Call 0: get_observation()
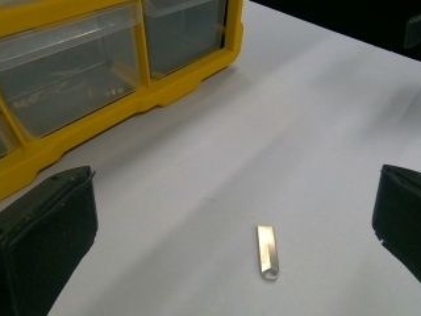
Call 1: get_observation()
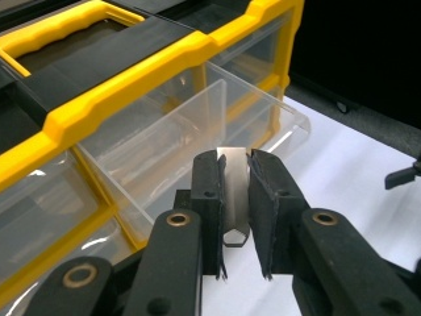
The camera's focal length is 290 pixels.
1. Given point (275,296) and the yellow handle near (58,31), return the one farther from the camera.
point (275,296)
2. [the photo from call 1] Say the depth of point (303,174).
approx. 51.0 centimetres
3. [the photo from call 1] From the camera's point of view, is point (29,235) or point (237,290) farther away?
point (237,290)
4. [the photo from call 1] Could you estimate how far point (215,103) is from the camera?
approx. 22.8 centimetres
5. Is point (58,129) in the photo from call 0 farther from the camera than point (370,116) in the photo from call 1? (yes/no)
no
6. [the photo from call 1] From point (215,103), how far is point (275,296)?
approx. 29.2 centimetres
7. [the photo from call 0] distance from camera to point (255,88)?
approx. 33.5 centimetres
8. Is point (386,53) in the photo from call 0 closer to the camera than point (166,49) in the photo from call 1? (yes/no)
no
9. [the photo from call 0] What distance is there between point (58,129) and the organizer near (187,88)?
approx. 13.8 centimetres
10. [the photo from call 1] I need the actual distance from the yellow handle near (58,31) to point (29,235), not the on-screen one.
approx. 17.7 centimetres
